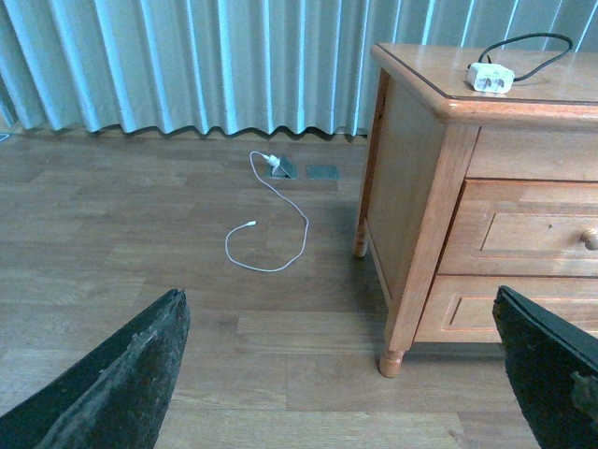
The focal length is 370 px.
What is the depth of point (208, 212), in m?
1.172
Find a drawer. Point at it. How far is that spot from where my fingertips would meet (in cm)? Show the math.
Where the fingertips would meet: at (331, 308), depth ≈ 10.2 cm
Drawer: at (516, 228), depth ≈ 48.6 cm
Forward = object depth - fingertip depth = 48.6 - 10.2 = 38.4 cm
Right of the fingertips ≈ 27.7 cm
Down from the fingertips ≈ -2.3 cm
Distance = √(forward² + right² + down²) = √(38.4² + 27.7² + (-2.3)²) = 47.4 cm
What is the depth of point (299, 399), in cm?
65.1
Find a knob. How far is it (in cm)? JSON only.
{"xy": [590, 236], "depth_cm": 48.8}
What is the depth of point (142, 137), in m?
1.701
